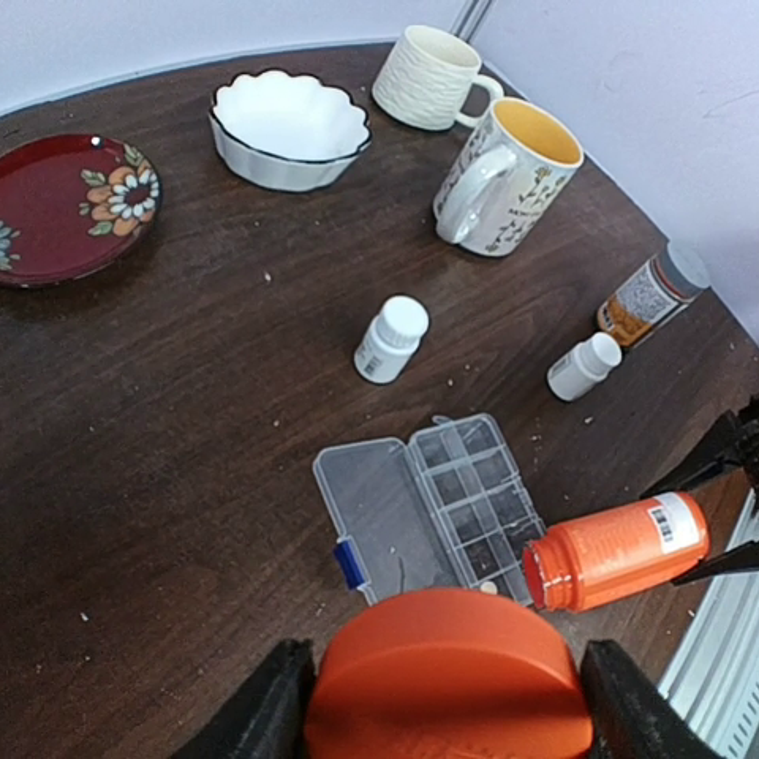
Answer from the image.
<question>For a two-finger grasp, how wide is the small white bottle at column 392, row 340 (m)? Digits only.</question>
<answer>0.033</answer>
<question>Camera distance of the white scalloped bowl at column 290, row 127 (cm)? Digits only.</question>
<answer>43.3</answer>
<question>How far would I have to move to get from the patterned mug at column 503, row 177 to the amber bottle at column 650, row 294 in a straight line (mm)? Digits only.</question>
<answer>160</answer>
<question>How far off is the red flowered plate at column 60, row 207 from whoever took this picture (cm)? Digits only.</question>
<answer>30.3</answer>
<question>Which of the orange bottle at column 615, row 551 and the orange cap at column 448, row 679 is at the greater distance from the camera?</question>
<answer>orange bottle</answer>
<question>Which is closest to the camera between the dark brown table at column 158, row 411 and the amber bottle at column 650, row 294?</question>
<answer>dark brown table</answer>
